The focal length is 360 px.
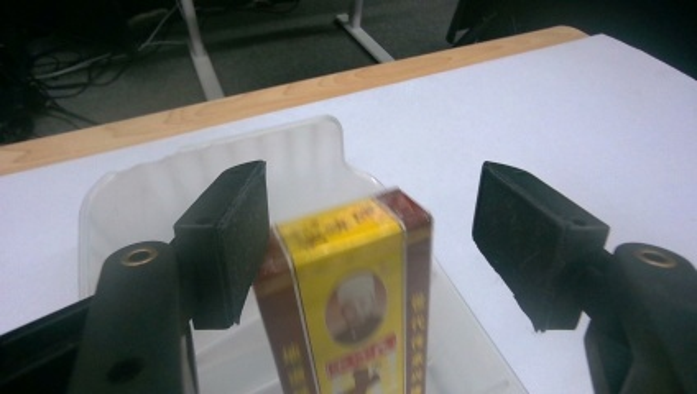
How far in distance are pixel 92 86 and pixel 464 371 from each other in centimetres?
163.9

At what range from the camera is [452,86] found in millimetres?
393

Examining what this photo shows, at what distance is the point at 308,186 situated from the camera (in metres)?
0.211

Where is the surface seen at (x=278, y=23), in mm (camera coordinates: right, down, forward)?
(-348, -883, 1811)

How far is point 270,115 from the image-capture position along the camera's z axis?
33.7 centimetres

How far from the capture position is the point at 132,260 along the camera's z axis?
69 millimetres

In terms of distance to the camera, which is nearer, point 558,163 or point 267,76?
point 558,163

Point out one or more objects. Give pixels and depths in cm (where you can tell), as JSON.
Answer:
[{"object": "yellow-and-maroon box", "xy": [354, 302], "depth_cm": 11.1}, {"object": "clear container", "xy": [204, 164]}]

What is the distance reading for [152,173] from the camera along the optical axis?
0.549 ft

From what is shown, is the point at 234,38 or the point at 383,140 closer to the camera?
the point at 383,140

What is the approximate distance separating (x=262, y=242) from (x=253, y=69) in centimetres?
157.4

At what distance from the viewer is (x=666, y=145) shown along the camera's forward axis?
0.351 m

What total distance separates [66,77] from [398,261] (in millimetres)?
1739

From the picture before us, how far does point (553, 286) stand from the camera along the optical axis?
0.074m

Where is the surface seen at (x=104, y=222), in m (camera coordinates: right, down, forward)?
(-0.105, 0.011, 0.152)

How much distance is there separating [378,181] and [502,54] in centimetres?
31.6

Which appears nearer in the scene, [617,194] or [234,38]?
[617,194]

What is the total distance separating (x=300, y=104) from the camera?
36.2 centimetres
